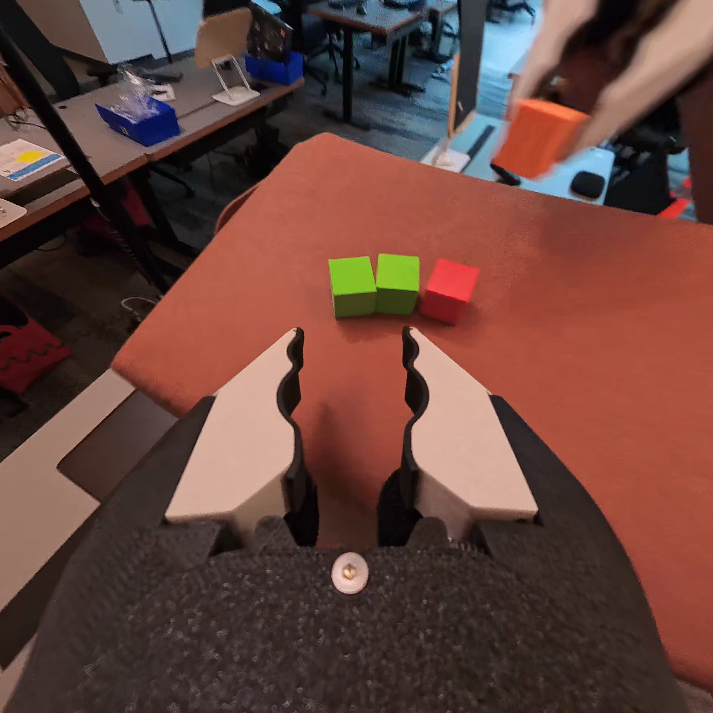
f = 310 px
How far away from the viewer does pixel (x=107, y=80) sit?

It's 207.7 centimetres away.

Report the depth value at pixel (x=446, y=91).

373.2 centimetres from the camera.

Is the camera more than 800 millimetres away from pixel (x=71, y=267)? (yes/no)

yes

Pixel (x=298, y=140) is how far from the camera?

Roughly 296.4 centimetres from the viewpoint.

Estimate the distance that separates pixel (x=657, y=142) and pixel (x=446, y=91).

~240.9 centimetres

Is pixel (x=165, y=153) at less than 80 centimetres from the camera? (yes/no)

no

